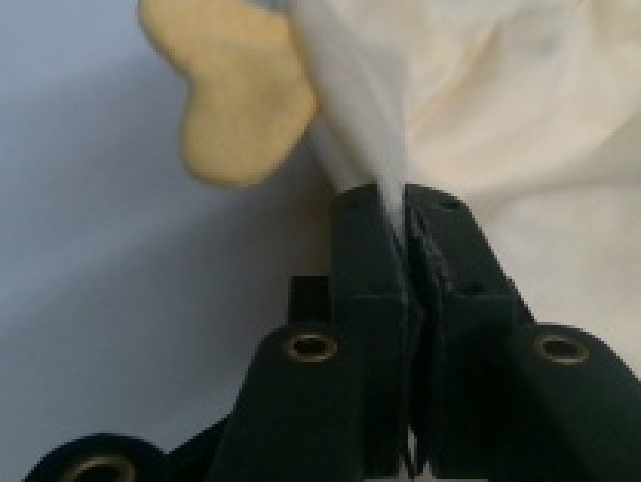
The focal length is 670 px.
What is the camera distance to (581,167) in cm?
19.4

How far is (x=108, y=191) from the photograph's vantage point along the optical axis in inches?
6.81

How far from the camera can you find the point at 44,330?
156mm

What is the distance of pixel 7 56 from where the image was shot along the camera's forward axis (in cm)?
18.3

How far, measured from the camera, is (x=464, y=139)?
0.180 meters

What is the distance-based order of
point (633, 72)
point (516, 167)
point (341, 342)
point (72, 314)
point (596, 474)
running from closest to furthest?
1. point (596, 474)
2. point (341, 342)
3. point (72, 314)
4. point (516, 167)
5. point (633, 72)

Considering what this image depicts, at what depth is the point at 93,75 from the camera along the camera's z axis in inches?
7.35

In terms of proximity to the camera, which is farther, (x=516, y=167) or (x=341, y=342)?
(x=516, y=167)

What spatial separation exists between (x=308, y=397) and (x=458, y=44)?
0.151 metres

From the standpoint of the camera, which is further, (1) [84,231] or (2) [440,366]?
(1) [84,231]

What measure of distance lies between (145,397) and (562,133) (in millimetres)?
136

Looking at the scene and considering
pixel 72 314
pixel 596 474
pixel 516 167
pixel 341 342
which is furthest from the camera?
pixel 516 167

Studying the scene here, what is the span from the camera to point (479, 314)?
79 mm

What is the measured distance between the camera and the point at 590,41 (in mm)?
208

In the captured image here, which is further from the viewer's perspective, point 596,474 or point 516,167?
point 516,167

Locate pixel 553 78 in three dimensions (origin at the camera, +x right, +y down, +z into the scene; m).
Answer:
(0.070, -0.049, 0.194)

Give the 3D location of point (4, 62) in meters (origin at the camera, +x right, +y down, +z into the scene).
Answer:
(-0.087, -0.049, 0.182)

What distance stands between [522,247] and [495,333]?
3.99 inches

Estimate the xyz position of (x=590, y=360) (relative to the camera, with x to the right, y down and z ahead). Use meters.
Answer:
(0.028, 0.013, 0.070)

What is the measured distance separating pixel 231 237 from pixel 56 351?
50mm

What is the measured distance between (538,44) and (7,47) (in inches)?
6.07

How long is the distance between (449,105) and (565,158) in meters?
0.040

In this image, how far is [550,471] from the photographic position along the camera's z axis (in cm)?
6.1
